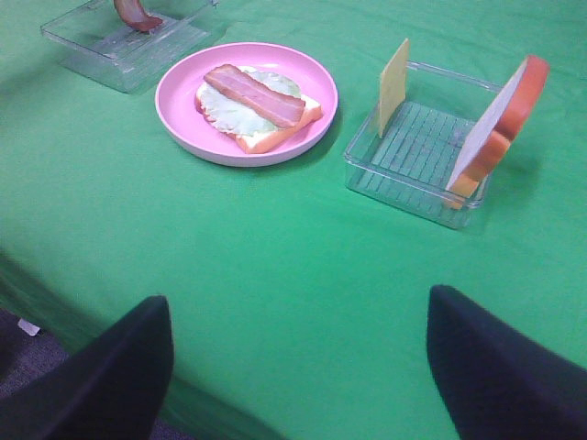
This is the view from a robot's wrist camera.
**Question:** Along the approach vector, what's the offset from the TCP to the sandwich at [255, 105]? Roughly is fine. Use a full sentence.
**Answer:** The approach-axis offset between the TCP and the sandwich at [255, 105] is 41 cm.

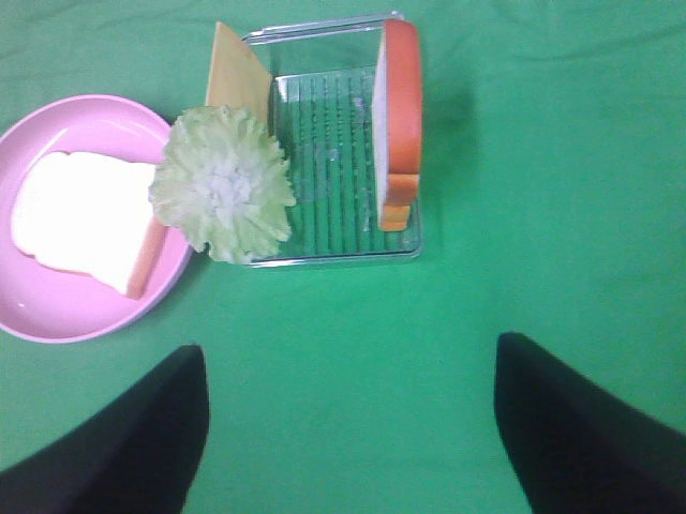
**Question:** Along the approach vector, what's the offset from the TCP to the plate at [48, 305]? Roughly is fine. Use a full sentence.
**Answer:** The approach-axis offset between the TCP and the plate at [48, 305] is 29 cm.

